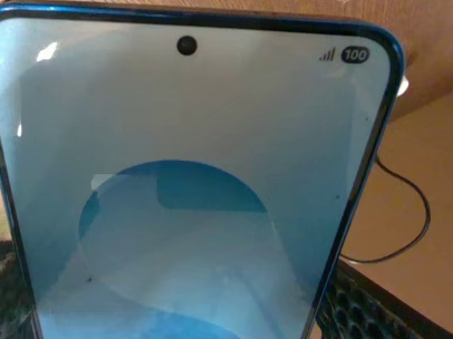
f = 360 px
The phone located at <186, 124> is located 2in from the end effector's fingertips.
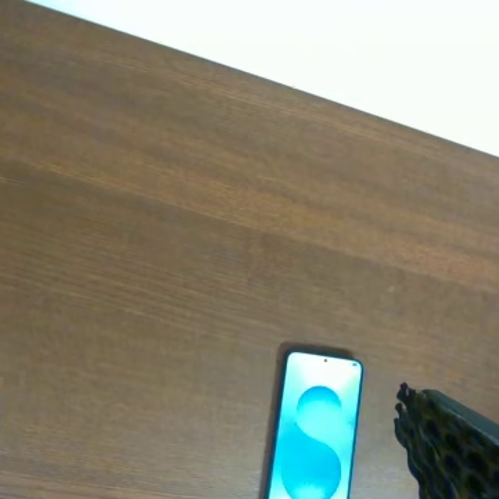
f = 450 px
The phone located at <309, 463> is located 14in from the end effector's fingertips.
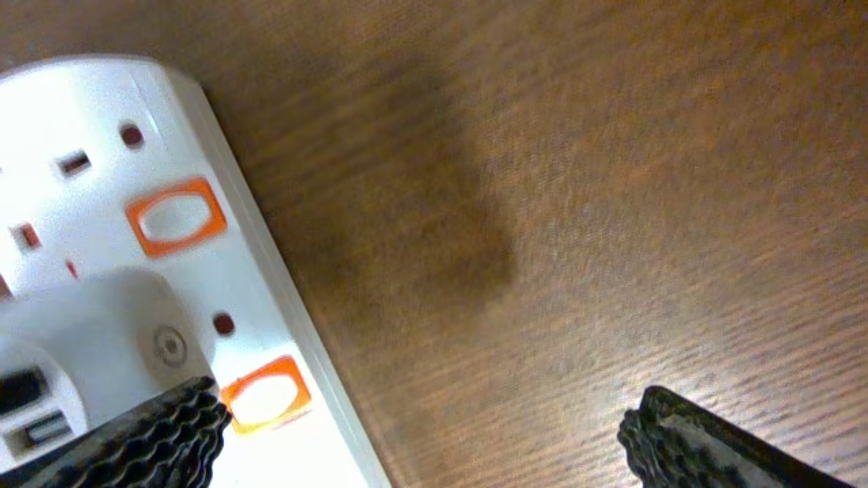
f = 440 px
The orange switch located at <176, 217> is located 3in from the end effector's fingertips.
